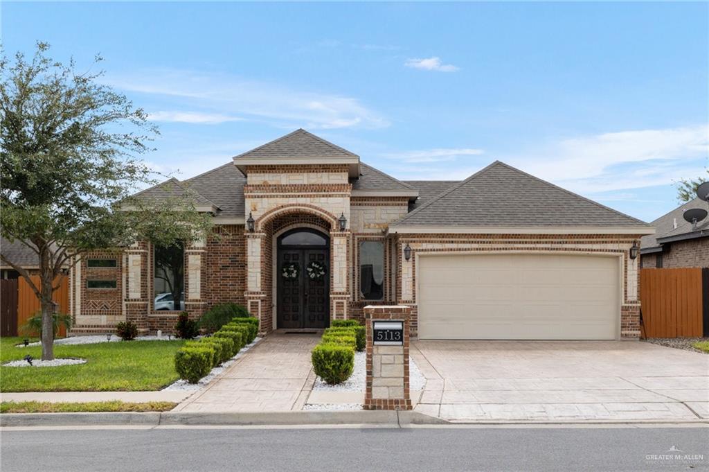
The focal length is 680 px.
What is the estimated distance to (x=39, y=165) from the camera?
1316 cm

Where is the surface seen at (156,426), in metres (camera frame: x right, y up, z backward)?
(-2.59, -2.50, -8.93)

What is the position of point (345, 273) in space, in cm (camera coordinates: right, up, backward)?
(-24, -105, -1908)

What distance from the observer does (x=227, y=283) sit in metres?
20.3

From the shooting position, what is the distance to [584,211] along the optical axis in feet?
63.3

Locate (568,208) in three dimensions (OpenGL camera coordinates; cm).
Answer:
(608, 77, -1936)

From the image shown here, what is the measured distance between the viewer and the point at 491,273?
1889 centimetres

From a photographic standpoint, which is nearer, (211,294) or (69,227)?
(69,227)

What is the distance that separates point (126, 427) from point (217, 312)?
9.71 meters

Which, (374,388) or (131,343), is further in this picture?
(131,343)

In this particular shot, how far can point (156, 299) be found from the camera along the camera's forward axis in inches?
794

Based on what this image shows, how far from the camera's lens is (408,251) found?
18.7 meters

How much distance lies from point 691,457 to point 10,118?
13.0m

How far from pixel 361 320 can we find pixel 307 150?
5.36 meters

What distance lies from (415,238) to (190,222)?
6323 mm

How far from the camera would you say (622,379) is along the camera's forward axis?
12.1 metres

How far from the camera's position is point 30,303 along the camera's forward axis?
20812mm

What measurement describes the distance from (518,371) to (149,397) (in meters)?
6.79

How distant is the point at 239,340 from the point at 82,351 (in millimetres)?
3828

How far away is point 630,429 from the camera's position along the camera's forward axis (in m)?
8.70

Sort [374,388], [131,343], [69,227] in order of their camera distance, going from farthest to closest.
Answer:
1. [131,343]
2. [69,227]
3. [374,388]

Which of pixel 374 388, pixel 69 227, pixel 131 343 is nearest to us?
pixel 374 388

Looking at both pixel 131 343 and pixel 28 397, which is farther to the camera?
pixel 131 343
